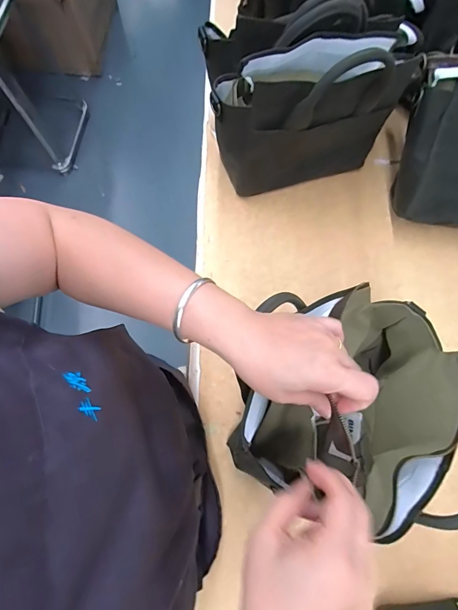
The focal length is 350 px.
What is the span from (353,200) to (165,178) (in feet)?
5.95

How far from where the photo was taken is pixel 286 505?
25.3 centimetres

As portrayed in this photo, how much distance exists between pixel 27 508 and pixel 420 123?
614mm

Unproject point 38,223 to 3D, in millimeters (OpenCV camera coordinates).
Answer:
(-151, -65, 274)

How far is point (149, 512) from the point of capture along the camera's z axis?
0.798 ft

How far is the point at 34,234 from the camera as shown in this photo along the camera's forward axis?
27.2 centimetres

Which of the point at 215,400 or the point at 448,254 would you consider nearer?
the point at 215,400

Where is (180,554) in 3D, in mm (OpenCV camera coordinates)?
(-38, 196, 270)

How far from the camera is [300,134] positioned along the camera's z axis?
482 millimetres

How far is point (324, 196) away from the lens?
2.008 ft

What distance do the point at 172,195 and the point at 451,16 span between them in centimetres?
178.9

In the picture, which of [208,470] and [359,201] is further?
[359,201]

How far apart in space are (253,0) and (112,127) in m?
1.57

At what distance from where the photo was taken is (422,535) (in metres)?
0.48

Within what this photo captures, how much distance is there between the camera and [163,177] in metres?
2.19

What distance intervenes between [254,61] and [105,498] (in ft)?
1.63

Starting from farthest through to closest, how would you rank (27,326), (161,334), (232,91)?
(161,334) → (232,91) → (27,326)

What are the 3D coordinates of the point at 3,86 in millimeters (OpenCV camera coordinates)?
(-716, -696, 1105)

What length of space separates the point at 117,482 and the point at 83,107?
1.68 meters

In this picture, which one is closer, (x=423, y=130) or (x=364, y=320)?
(x=364, y=320)

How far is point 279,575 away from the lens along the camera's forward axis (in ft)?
0.71

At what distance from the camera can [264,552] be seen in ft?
0.74

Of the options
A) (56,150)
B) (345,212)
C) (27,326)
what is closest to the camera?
(27,326)
